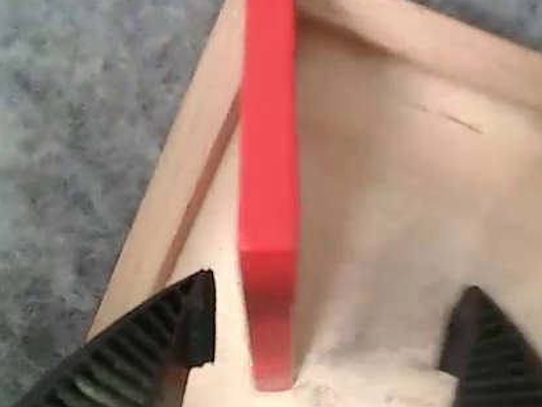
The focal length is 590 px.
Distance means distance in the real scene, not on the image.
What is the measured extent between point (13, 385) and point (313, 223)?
0.094m

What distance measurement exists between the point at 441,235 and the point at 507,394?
42mm

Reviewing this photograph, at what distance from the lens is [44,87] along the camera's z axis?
0.481 ft

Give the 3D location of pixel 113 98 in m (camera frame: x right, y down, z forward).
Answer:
(-0.038, -0.025, 0.142)

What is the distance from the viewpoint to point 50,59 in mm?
145

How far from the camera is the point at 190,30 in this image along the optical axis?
0.136 meters

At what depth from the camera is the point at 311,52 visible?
0.131 metres

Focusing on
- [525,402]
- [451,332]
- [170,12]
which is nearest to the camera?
[525,402]

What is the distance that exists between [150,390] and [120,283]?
0.054m

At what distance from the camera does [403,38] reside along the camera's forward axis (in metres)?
0.120

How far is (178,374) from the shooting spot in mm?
104

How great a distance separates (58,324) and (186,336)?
6.0 centimetres

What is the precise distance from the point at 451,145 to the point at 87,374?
0.276ft

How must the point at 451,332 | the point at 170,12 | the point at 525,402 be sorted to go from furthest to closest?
the point at 170,12 > the point at 451,332 > the point at 525,402

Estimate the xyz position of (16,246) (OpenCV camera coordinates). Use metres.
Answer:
(-0.066, 0.011, 0.154)

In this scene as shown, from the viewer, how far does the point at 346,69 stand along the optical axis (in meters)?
0.130

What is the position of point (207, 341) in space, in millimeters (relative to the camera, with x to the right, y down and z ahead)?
(-12, 26, 114)

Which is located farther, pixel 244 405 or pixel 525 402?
pixel 244 405

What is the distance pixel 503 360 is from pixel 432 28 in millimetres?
64

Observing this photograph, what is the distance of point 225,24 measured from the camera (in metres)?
0.127

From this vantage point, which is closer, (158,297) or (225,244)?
(158,297)

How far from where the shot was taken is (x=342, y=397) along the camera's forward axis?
13.8cm
